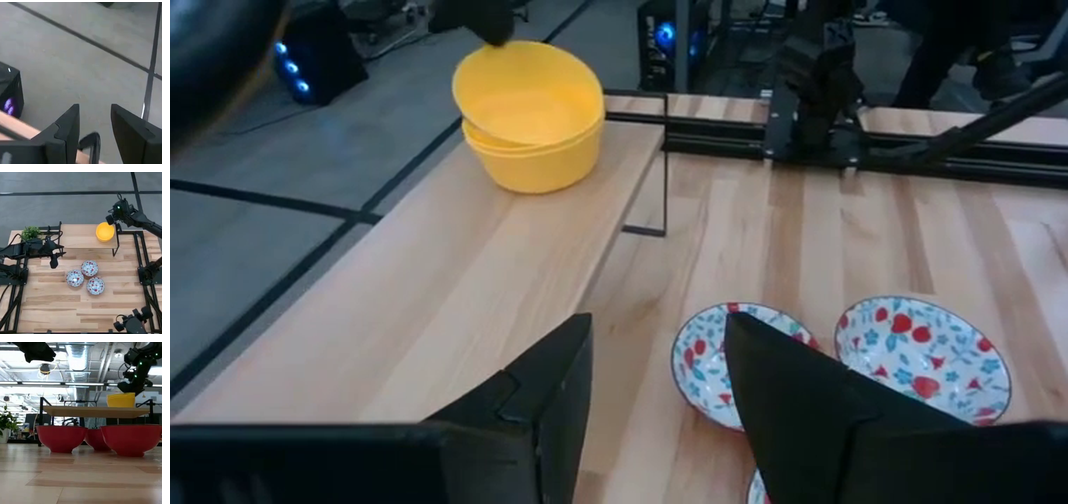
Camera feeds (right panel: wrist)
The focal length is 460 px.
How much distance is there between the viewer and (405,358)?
27.3 cm

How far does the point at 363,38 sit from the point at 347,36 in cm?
51.7

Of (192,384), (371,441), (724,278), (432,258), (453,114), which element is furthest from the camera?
(453,114)

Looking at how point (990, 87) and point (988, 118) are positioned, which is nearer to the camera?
point (988, 118)

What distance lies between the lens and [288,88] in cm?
290.4

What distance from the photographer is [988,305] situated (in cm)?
44.1

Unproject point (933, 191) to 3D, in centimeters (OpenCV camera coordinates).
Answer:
(39.6, -8.3, 57.2)

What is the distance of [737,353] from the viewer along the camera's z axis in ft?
0.32

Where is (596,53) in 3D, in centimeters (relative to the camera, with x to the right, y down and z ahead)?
(-17.6, -145.1, 321.5)

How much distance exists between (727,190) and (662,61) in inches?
82.21

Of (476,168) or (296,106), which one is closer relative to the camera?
(476,168)

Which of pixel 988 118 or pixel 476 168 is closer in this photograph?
pixel 476 168

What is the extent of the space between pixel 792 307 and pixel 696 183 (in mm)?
238

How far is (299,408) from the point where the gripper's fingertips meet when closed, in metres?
0.25

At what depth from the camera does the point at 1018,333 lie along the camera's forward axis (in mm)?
415

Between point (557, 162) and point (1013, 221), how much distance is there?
0.53m

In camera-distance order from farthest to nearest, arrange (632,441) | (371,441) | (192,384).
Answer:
1. (192,384)
2. (632,441)
3. (371,441)

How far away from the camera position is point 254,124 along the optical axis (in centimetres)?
280.6

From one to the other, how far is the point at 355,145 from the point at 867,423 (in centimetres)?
296.2

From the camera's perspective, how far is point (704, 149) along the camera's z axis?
2.199 ft

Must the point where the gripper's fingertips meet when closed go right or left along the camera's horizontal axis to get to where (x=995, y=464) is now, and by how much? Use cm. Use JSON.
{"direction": "right", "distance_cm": 2.3}

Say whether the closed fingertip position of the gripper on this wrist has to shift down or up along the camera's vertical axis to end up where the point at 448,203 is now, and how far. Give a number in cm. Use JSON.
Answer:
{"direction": "up", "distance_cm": 6.5}

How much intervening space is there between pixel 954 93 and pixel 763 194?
1322mm

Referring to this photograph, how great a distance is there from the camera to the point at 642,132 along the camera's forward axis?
1.471ft

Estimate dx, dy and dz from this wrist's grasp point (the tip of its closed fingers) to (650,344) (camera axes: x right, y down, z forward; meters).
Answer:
(0.018, 0.067, 0.332)

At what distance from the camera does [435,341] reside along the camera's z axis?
0.920 feet

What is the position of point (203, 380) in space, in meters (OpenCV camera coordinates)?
(-1.370, 0.405, 1.470)
